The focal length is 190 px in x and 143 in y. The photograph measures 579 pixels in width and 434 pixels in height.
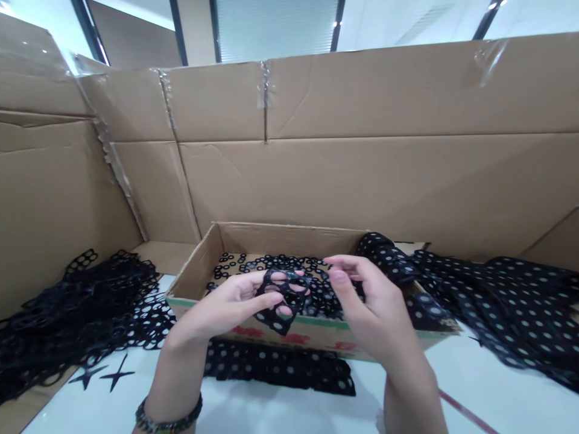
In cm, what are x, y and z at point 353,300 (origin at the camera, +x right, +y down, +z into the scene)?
(5.6, 10.2, 19.1)

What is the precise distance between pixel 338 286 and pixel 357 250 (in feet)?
1.18

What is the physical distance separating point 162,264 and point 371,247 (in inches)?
22.36

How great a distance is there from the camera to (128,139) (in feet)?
1.33

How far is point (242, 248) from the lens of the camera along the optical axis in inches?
22.45

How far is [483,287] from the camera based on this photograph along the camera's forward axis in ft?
1.64

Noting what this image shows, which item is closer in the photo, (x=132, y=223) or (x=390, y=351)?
(x=390, y=351)

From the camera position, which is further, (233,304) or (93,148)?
(93,148)

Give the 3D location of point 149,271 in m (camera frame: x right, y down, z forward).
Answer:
(-0.403, 0.211, 0.481)

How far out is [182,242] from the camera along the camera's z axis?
63.9 centimetres

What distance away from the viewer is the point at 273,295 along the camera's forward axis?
21.2 centimetres

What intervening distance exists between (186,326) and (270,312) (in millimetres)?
93

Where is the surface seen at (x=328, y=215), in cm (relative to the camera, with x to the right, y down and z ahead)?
(10.7, -0.6, 59.6)

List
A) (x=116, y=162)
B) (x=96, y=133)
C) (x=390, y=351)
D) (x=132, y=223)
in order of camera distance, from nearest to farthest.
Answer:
(x=390, y=351) → (x=96, y=133) → (x=116, y=162) → (x=132, y=223)

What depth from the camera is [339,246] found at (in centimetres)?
57.1

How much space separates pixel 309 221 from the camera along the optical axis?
1.987 ft

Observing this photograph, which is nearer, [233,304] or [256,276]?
[233,304]

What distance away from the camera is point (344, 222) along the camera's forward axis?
618mm

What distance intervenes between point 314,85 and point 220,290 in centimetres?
49.6

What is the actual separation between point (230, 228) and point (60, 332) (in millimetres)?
412

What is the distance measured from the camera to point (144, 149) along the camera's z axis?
42.6cm

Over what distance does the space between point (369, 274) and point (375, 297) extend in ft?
0.09

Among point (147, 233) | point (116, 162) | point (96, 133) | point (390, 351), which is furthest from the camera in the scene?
point (147, 233)
